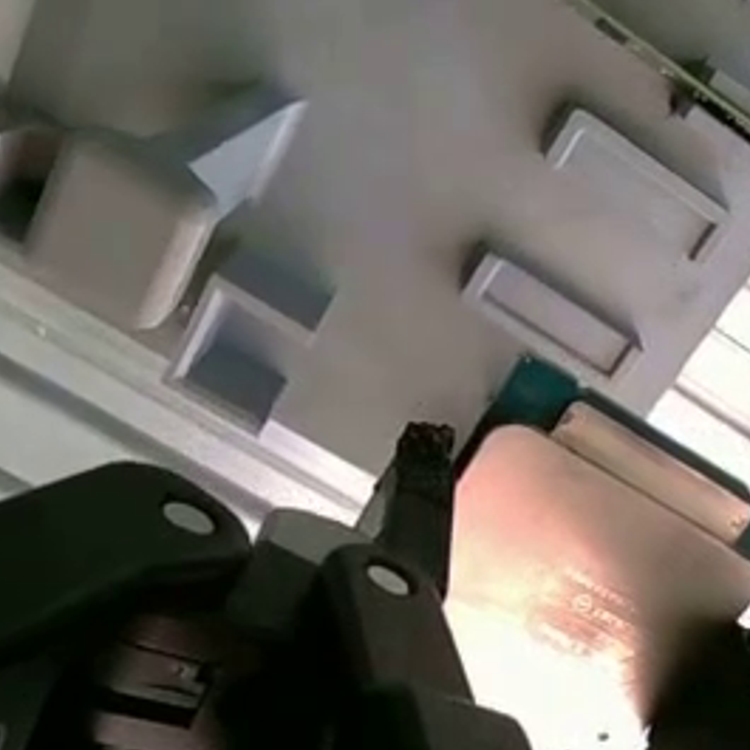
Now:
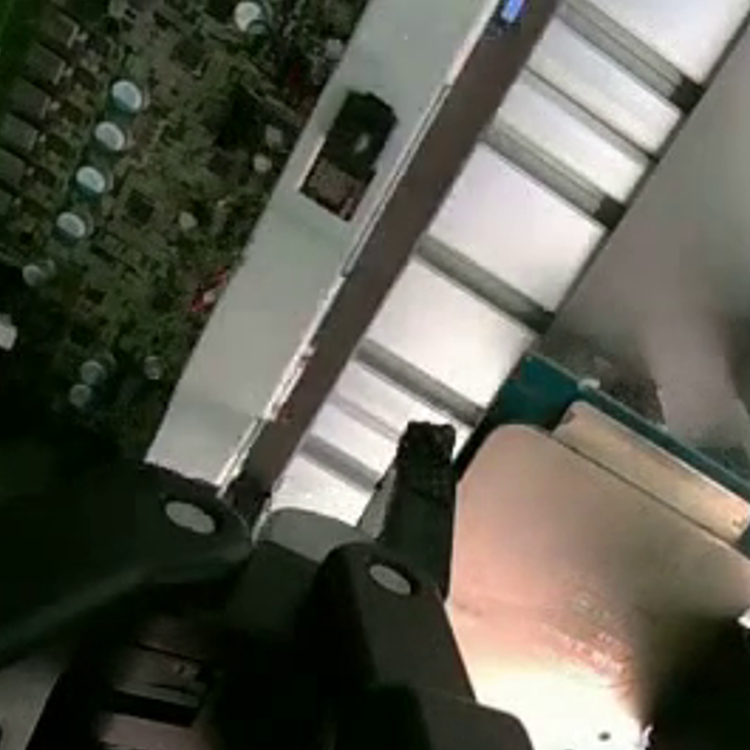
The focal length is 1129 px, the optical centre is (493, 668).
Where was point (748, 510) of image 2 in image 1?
moved
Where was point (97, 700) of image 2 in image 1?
on the gripper
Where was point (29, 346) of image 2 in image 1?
out of view
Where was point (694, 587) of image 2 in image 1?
moved
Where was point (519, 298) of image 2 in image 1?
out of view
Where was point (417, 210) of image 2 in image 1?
out of view
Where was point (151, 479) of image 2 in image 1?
on the gripper
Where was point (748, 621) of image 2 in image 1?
on the gripper
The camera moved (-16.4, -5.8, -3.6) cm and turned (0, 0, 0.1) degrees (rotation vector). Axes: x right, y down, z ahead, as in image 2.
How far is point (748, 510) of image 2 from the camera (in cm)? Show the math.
Same point in image 1: it moved, so can't triangulate
Estimated depth ≈ 14.2 cm
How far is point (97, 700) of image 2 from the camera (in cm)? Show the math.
Same point in image 1: it moves with the camera, so can't triangulate
Estimated depth ≈ 10.1 cm
